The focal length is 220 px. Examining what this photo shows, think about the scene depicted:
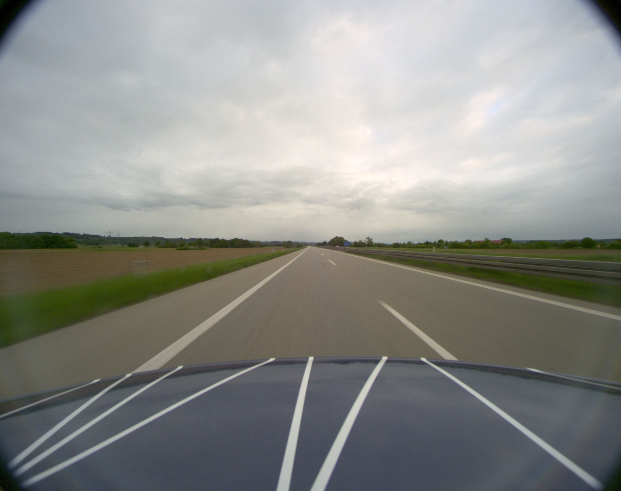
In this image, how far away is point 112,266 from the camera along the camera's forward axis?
30.1 meters

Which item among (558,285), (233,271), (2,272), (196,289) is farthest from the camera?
(2,272)

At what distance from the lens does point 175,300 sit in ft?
24.0

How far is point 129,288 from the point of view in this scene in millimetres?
6987

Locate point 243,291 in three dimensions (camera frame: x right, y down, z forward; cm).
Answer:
(-262, 165, 831)

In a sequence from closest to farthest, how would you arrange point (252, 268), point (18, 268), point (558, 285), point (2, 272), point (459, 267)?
point (558, 285)
point (459, 267)
point (252, 268)
point (2, 272)
point (18, 268)

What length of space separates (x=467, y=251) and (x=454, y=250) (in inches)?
107

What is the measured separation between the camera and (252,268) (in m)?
17.4

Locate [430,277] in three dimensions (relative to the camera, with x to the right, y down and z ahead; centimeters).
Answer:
(563, 138, 1033)

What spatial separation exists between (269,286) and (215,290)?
2.11m

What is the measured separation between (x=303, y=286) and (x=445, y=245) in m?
37.0

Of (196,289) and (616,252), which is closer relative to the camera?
(196,289)

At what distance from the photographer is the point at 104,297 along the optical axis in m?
6.25

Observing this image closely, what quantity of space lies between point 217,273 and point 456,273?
12602 millimetres

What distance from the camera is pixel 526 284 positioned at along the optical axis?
7558mm

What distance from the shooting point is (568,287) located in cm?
647

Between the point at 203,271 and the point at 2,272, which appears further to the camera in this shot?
the point at 2,272

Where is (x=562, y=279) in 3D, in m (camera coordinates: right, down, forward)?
(7.00, 0.88, 6.09)

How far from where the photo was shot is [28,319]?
4658mm

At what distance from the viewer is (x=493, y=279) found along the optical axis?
28.9ft

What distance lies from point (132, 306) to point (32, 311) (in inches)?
73.4

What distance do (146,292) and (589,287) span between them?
12612mm

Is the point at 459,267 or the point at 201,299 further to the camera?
the point at 459,267
